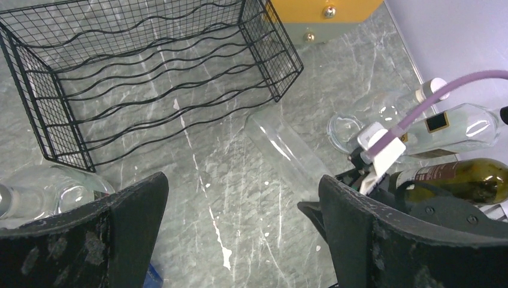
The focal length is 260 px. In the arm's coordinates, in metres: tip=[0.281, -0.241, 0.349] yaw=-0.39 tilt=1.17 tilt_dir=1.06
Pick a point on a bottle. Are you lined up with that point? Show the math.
Bottle: pixel (288, 154)
Spot straight below the gripper: (200, 203)
Offset right in the picture ≈ 0.170 m
Offset up in the picture ≈ 0.101 m
Picture right, in the arm's axes = (cos(yaw), sin(yaw)) = (cos(-0.39), sin(-0.39)) = (0.925, -0.380)
Picture up, in the arm's axes = (-sin(yaw), cos(yaw)) = (0.380, 0.925)
Move = offset right · picture right + offset up · picture up = 0.170 · (0.925, -0.380) + 0.101 · (0.380, 0.925) = (0.196, 0.029) m
Target = tip + move = (0.281, -0.241) + (0.196, 0.029) = (0.477, -0.212) m
Length of the move = √(0.196² + 0.029²) = 0.198 m
Lined up (within 0.02 m)? 0.198 ≥ 0.02, so no
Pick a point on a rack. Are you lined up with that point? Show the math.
Rack: pixel (124, 65)
Spot straight below the gripper: (200, 203)
Offset right in the picture ≈ -0.159 m
Offset up in the picture ≈ 0.253 m
Picture right, in the arm's axes = (cos(yaw), sin(yaw)) = (cos(-0.39), sin(-0.39)) = (0.925, -0.380)
Picture up, in the arm's axes = (-sin(yaw), cos(yaw)) = (0.380, 0.925)
Move = offset right · picture right + offset up · picture up = -0.159 · (0.925, -0.380) + 0.253 · (0.380, 0.925) = (-0.051, 0.294) m
Target = tip + move = (0.281, -0.241) + (-0.051, 0.294) = (0.230, 0.053) m
Length of the move = √((-0.051)² + 0.294²) = 0.298 m
Lined up (within 0.02 m)? 0.298 ≥ 0.02, so no
